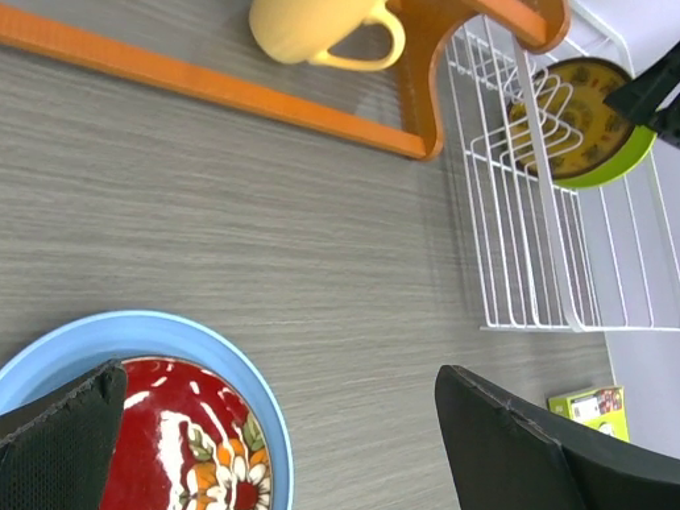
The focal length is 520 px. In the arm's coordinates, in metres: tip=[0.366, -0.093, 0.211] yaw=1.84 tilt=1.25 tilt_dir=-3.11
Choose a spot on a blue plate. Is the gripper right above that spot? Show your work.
Blue plate: at (71, 349)
Spot straight below the gripper: (91, 416)
Gap right in the image ≈ -0.019 m
Gap up in the image ≈ 0.033 m
Image right, in the arm's axes = (cos(yaw), sin(yaw)) = (cos(1.84), sin(1.84)) = (-0.266, 0.964)
Image up, in the arm's axes = (-sin(yaw), cos(yaw)) = (-0.964, -0.266)
Move = gap right × image right + gap up × image up = -0.019 × (-0.266, 0.964) + 0.033 × (-0.964, -0.266) = (-0.027, -0.027) m
New position = tip + move = (0.366, -0.093) + (-0.027, -0.027) = (0.339, -0.120) m
Distance to move = √((-0.027)² + (-0.027)²) = 0.038 m
Lined up (within 0.02 m)? 0.038 ≥ 0.02, so no
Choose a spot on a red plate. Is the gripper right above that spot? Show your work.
Red plate: at (185, 506)
Spot straight below the gripper: (91, 416)
Gap right in the image ≈ 0.055 m
Gap up in the image ≈ -0.052 m
Image right, in the arm's axes = (cos(yaw), sin(yaw)) = (cos(1.84), sin(1.84)) = (-0.266, 0.964)
Image up, in the arm's axes = (-sin(yaw), cos(yaw)) = (-0.964, -0.266)
Move = gap right × image right + gap up × image up = 0.055 × (-0.266, 0.964) + (-0.052) × (-0.964, -0.266) = (0.035, 0.067) m
New position = tip + move = (0.366, -0.093) + (0.035, 0.067) = (0.401, -0.026) m
Distance to move = √(0.035² + 0.067²) = 0.076 m
Lined up (within 0.02 m)? 0.076 ≥ 0.02, so no
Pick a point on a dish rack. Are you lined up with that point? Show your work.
Dish rack: at (566, 280)
Spot straight below the gripper: (91, 416)
Gap right in the image ≈ 0.370 m
Gap up in the image ≈ 0.129 m
Image right, in the arm's axes = (cos(yaw), sin(yaw)) = (cos(1.84), sin(1.84)) = (-0.266, 0.964)
Image up, in the arm's axes = (-sin(yaw), cos(yaw)) = (-0.964, -0.266)
Move = gap right × image right + gap up × image up = 0.370 × (-0.266, 0.964) + 0.129 × (-0.964, -0.266) = (-0.223, 0.322) m
New position = tip + move = (0.366, -0.093) + (-0.223, 0.322) = (0.143, 0.229) m
Distance to move = √((-0.223)² + 0.322²) = 0.392 m
Lined up (within 0.02 m)? 0.392 ≥ 0.02, so no
